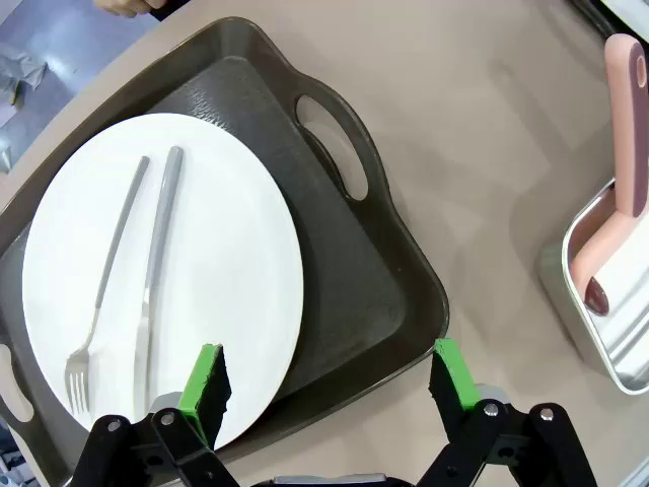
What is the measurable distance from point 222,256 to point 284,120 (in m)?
0.107

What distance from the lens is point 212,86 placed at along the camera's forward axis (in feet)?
0.871

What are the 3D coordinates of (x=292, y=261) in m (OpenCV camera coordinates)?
(-0.019, 0.007, 0.221)

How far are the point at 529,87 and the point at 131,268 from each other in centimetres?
33.4

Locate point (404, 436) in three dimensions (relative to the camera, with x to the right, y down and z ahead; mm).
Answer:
(54, 127, 223)

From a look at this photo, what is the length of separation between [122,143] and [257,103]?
0.110 meters

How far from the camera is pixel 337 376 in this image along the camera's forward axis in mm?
226

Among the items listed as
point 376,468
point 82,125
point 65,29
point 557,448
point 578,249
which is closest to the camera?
point 557,448

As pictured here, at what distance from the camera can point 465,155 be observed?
238 mm

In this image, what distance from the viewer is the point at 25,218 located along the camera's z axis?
0.273 metres

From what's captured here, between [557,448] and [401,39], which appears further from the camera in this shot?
[401,39]

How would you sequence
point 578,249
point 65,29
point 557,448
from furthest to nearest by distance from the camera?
point 65,29
point 578,249
point 557,448

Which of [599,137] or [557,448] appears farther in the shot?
[599,137]

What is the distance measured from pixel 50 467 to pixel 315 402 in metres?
0.291

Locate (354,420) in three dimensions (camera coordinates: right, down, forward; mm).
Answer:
(21, 115, 228)

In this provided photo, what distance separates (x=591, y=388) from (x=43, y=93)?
2.156 meters

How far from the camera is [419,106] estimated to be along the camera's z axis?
0.245 metres

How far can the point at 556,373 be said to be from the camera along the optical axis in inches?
8.40

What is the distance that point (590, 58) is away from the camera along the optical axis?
23.2 centimetres

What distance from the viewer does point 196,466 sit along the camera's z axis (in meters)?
0.074

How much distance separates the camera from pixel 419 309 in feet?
0.727

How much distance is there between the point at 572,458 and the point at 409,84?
0.251 metres

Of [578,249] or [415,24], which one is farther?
[415,24]
